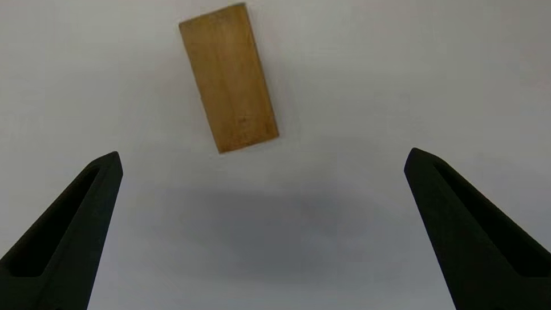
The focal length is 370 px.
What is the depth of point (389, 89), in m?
0.205
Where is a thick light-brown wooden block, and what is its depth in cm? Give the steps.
Pixel: (218, 40)
Endpoints: (210, 12), (250, 144)
Size in the image = sqrt((250 - 210)^2 + (144 - 12)^2) = 138 px
True size: about 6.4 cm
Depth = focal length * true size / size in the image = 370 * 6.4 / 138 = 17.2 cm
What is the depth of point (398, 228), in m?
0.229
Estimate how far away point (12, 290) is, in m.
0.074
